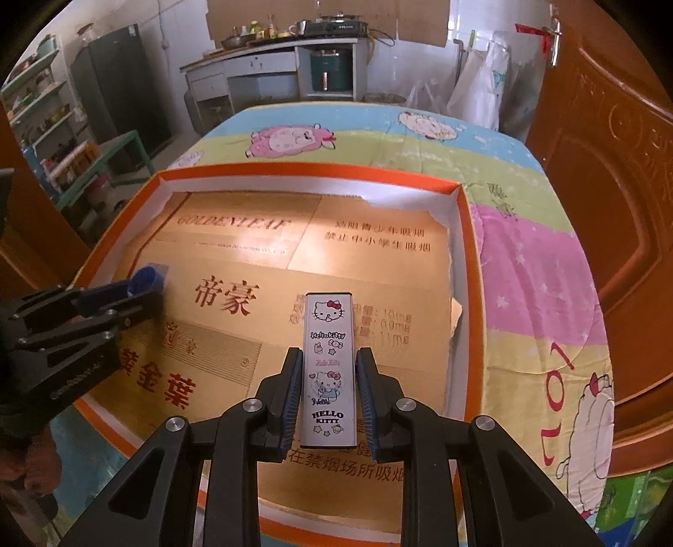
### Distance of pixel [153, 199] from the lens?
About 21.9 centimetres from the camera.

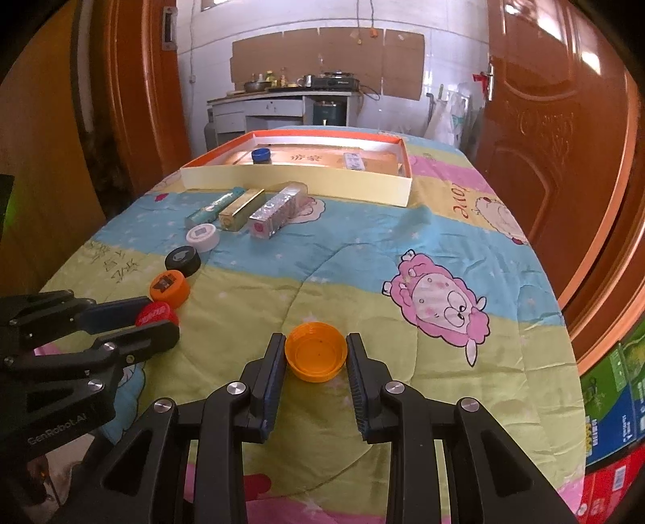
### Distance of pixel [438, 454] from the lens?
About 8.3 centimetres from the camera.

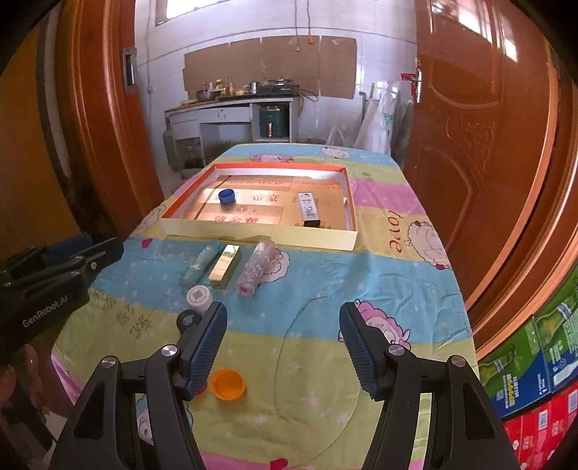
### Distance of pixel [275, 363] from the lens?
About 18.8 centimetres from the camera.

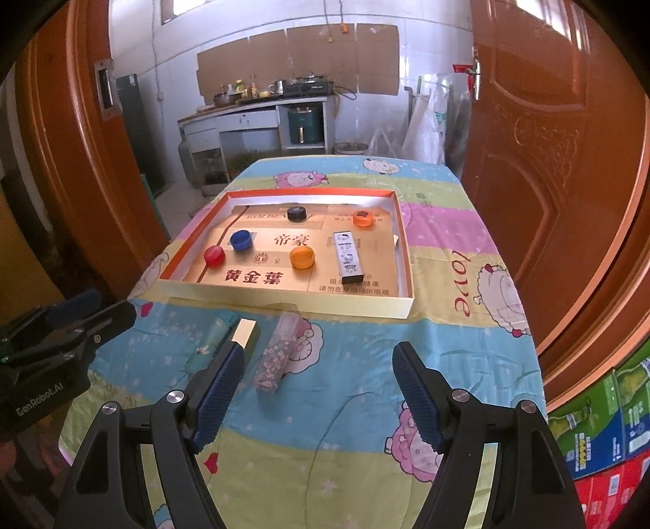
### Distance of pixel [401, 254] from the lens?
About 29.9 centimetres from the camera.

